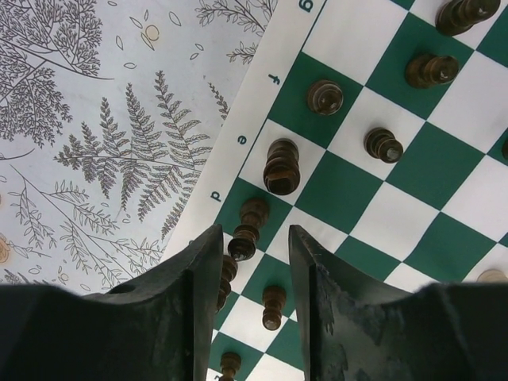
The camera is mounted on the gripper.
Should the end effector go left or right so it's aligned with the board at x=342, y=190?
From what I can see, right.
Say the depth of the board at x=342, y=190.
Somewhere near 18 centimeters.
